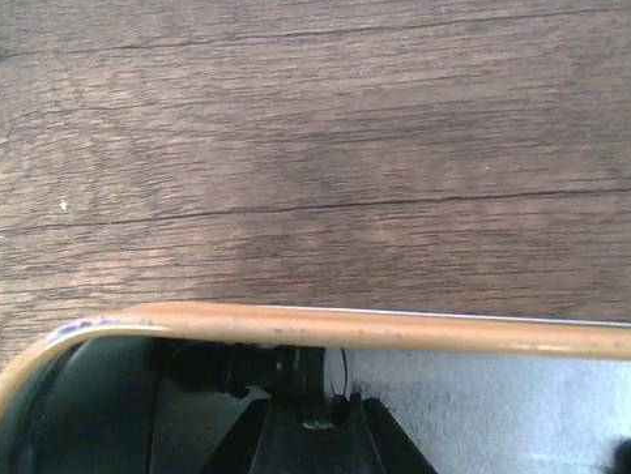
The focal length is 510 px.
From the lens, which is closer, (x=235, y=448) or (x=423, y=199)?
(x=235, y=448)

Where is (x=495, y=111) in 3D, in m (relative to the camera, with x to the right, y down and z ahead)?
(0.038, -0.027, 0.109)

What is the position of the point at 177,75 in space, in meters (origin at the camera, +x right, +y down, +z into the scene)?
(-0.032, -0.037, 0.117)

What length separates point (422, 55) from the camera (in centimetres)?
11.2

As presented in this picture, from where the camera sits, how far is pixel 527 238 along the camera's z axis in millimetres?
104

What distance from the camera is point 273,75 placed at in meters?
0.115

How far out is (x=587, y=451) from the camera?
0.094 metres

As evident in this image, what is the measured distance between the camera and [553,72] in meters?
0.109

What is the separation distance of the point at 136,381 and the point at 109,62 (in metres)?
0.075

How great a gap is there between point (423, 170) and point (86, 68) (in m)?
0.082

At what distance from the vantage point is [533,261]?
0.340 feet

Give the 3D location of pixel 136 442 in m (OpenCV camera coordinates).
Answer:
(-0.035, 0.040, 0.097)

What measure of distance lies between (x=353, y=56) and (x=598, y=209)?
6.1cm

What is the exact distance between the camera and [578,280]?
0.336 ft

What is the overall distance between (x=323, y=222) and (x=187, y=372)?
42 mm

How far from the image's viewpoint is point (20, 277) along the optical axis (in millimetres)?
115

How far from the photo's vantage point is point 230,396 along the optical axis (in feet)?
0.336

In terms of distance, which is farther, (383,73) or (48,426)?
(383,73)

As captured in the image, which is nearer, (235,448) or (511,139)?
(235,448)

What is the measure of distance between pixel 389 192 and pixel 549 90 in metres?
0.040

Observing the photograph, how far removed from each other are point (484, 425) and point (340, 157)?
2.41 inches
